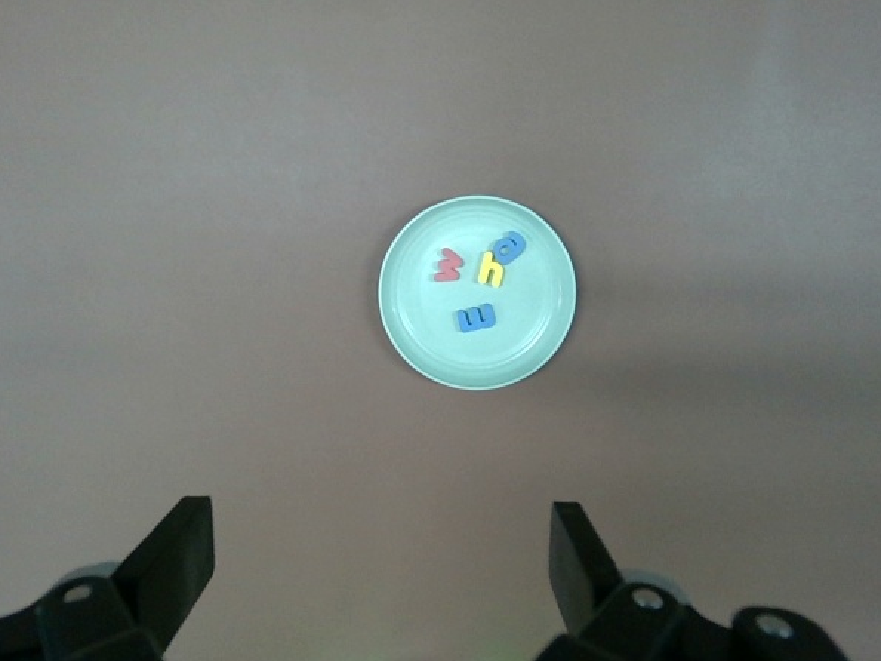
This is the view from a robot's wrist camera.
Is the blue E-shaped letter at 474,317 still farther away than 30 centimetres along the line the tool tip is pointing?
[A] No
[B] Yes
B
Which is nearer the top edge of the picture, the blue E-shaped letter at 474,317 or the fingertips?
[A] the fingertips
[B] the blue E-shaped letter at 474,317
B
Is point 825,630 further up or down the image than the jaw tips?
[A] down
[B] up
A
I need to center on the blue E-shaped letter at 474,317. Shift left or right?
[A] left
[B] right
B
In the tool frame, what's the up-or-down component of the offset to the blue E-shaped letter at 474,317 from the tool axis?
Up by 1.8 centimetres
